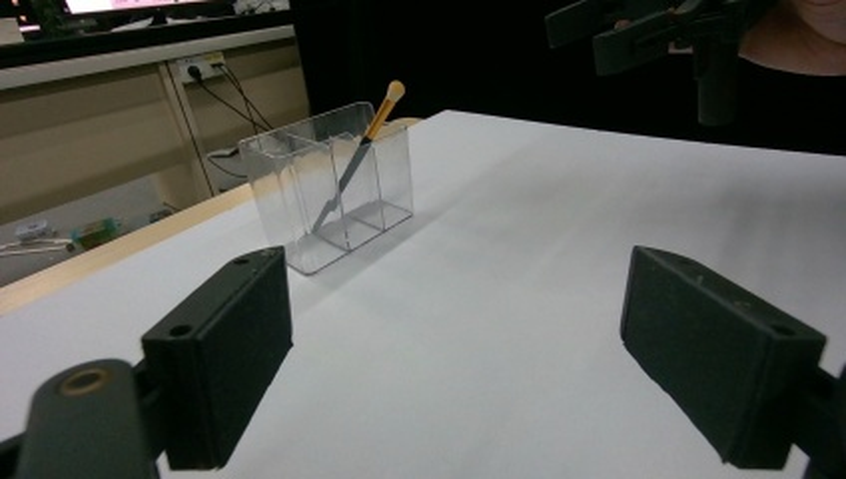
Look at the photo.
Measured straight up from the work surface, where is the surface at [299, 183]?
3 inches
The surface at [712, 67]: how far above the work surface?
5 inches
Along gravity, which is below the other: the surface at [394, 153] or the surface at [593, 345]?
The surface at [593, 345]
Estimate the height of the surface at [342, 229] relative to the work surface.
1 inch
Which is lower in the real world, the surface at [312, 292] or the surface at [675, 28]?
The surface at [312, 292]
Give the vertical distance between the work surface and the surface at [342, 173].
3 inches
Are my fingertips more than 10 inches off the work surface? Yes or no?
No
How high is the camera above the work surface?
8 inches
